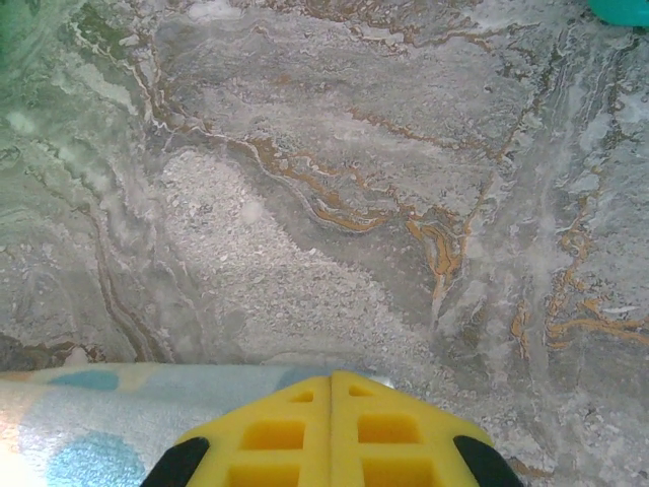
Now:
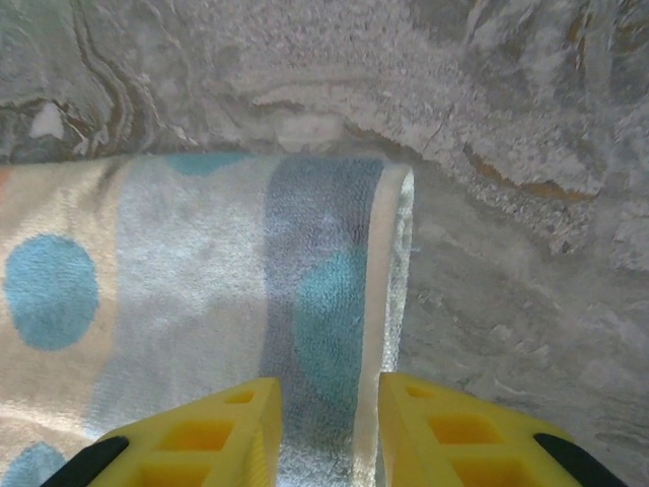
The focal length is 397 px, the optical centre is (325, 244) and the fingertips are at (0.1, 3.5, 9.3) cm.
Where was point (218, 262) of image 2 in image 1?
out of view
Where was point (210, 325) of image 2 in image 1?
out of view
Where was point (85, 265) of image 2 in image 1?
out of view
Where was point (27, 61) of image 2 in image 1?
[58, 306]
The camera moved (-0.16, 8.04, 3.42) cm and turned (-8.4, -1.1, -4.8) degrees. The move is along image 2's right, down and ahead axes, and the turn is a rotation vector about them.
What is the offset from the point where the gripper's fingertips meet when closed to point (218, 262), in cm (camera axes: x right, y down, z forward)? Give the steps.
Match in image 1: out of view, so can't triangulate
Depth ≈ 13.0 cm
Right of the camera = (x - centre x) × depth / focal length = (218 - 325) × 13.0 / 397 = -3.5 cm
Down from the camera = (y - centre y) × depth / focal length = (262 - 244) × 13.0 / 397 = 0.6 cm
Offset = (right, down, depth) - fingertips = (-3.5, 0.6, 13.0) - (0.1, 3.5, 9.3) = (-3.6, -2.9, 3.7) cm
Between the fingers? no
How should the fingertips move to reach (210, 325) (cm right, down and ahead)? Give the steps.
Match in image 1: out of view, so can't triangulate
Depth ≈ 12.9 cm
Right of the camera = (x - centre x) × depth / focal length = (210 - 325) × 12.9 / 397 = -3.7 cm
Down from the camera = (y - centre y) × depth / focal length = (325 - 244) × 12.9 / 397 = 2.6 cm
Offset = (right, down, depth) - fingertips = (-3.7, 2.6, 12.9) - (0.1, 3.5, 9.3) = (-3.8, -0.9, 3.6) cm
Between the fingers? no
